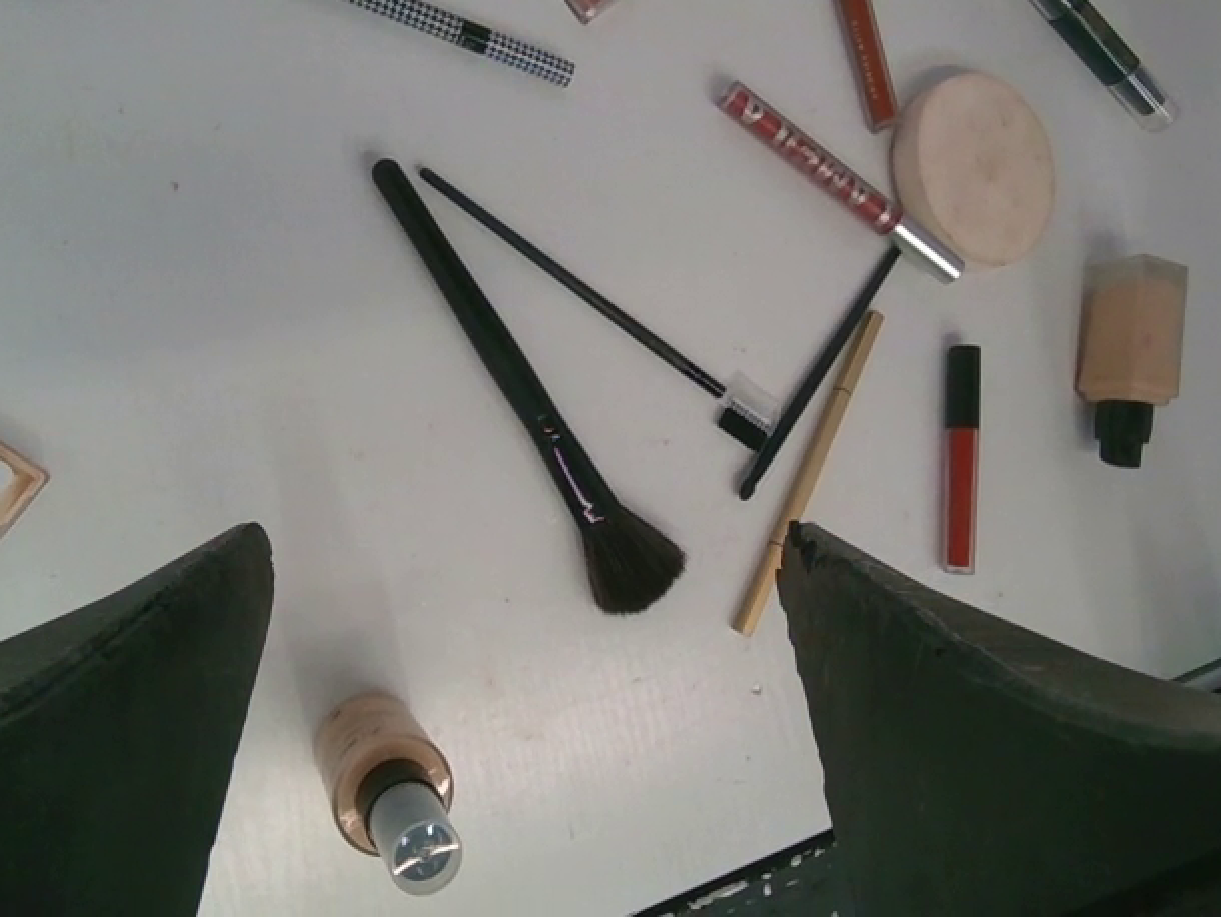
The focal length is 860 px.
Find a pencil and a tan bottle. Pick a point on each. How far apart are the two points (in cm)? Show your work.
Pencil: at (831, 417), depth ~ 37.0 cm
Tan bottle: at (1137, 287), depth ~ 40.2 cm
Offset in the image plane ~ 16.9 cm
Depth offset = 40.2 - 37.0 = 3.2 cm
Distance = sqrt(offset in the image plane**2 + depth offset**2) = sqrt(16.9**2 + 3.2**2) = 17.2 cm
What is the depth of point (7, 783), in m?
0.074
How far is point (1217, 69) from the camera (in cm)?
46.7
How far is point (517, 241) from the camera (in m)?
0.323
